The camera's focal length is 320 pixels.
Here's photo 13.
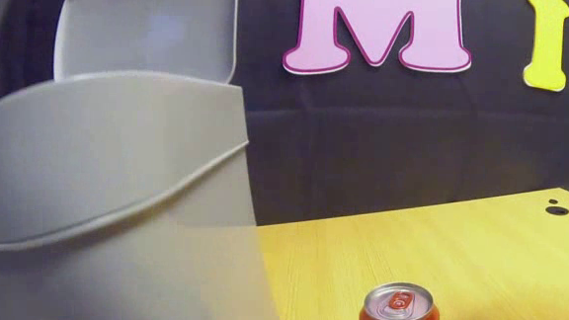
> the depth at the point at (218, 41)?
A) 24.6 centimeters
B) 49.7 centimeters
A
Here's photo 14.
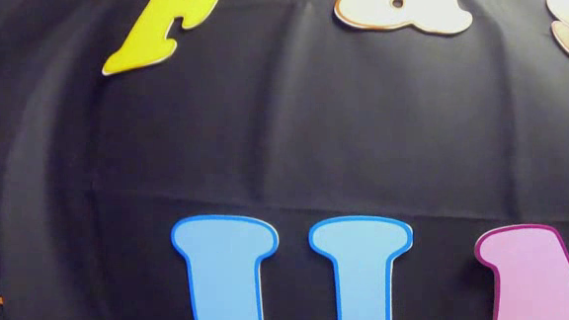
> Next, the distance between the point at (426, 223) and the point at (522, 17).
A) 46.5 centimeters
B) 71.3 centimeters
A
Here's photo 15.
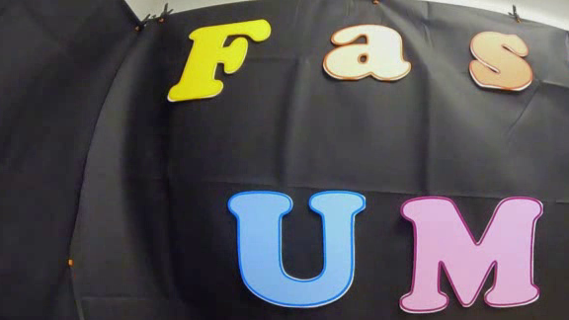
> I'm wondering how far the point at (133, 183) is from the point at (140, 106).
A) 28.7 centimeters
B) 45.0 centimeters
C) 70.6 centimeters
A
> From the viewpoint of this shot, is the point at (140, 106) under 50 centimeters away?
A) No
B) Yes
A
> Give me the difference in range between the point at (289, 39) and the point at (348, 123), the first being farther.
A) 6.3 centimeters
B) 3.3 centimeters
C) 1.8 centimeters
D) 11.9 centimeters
D
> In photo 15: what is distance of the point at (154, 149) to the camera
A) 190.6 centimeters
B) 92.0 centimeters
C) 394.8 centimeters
B
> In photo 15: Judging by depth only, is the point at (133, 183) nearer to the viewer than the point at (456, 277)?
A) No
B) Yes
A
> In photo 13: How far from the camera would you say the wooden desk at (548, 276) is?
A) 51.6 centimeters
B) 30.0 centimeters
B
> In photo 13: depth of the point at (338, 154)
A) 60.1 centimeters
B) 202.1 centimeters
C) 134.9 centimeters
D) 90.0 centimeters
A
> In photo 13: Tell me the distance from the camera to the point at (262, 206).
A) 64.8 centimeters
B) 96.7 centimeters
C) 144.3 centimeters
A
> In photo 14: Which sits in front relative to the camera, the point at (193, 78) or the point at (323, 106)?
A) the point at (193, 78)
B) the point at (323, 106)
B
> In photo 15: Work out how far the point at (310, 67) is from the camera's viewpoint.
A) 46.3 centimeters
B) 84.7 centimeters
B
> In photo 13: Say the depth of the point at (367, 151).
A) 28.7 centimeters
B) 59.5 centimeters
B
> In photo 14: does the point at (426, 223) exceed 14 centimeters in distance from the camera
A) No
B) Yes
B
